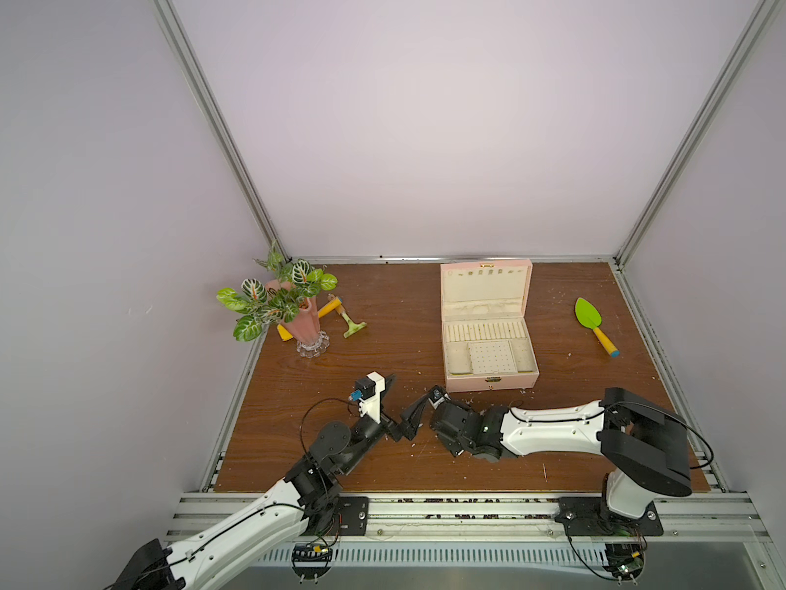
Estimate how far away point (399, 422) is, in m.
0.682
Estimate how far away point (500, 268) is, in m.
0.902
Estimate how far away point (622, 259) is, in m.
1.245
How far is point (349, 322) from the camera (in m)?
1.071
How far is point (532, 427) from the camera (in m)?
0.556
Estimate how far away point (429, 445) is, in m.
0.848
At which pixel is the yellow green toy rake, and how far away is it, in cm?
(353, 327), 105.3 cm
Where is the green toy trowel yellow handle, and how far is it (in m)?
(587, 314), 1.091 m
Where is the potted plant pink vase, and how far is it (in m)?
(288, 299), 0.874 m
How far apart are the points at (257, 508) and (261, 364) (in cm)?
51.4
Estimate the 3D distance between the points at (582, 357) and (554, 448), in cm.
50.9
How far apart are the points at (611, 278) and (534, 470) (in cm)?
69.7
